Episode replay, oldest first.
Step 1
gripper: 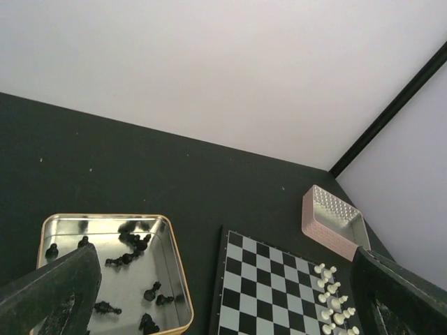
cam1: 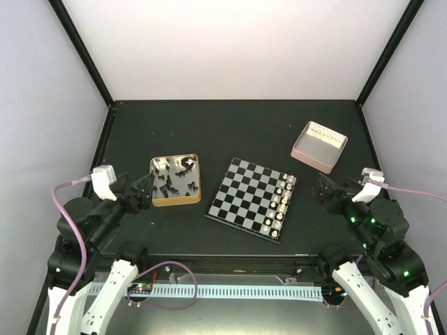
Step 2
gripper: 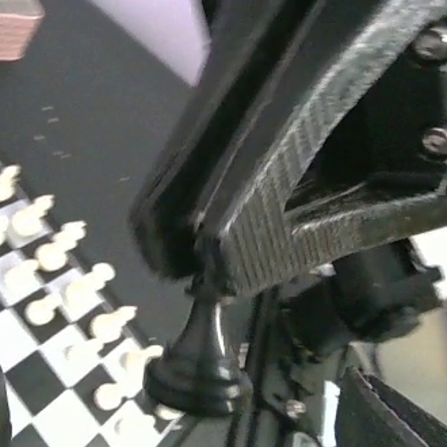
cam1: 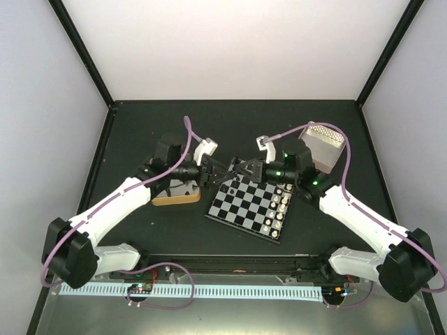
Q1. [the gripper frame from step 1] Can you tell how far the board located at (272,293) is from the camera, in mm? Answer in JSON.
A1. {"answer_mm": 493}

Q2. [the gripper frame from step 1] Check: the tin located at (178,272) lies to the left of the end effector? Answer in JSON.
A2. {"answer": true}

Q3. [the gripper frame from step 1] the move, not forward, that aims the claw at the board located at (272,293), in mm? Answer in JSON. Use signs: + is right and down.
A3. {"right_mm": 82, "down_mm": 344}

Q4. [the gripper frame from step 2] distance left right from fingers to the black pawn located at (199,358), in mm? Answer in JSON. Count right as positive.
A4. {"right_mm": 4}

